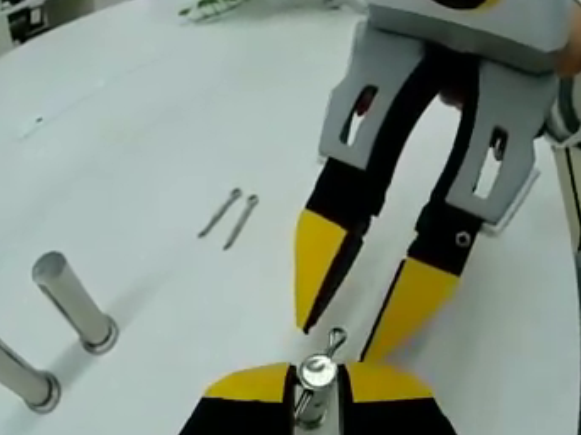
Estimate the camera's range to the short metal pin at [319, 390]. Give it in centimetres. 11.5 centimetres
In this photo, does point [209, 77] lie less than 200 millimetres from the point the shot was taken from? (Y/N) N
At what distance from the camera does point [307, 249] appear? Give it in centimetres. 13.9 centimetres
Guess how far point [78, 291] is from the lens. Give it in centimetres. 15.0 centimetres
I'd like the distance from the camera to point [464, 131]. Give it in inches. 4.7 inches
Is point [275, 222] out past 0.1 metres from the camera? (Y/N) Y
